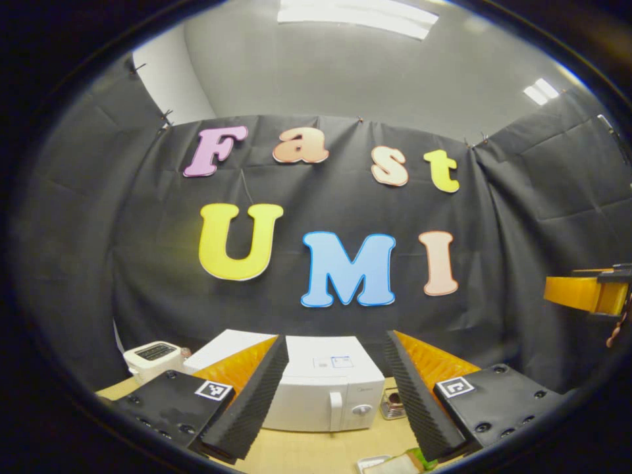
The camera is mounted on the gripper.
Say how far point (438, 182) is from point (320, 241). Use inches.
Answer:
Straight line: 27.2 inches.
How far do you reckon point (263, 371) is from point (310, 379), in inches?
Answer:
It comes to 12.7 inches.
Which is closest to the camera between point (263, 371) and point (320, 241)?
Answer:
Closer: point (263, 371)
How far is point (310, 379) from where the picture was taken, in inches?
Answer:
That's 12.6 inches.
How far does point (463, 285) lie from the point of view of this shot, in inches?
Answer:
Maybe 28.6 inches.
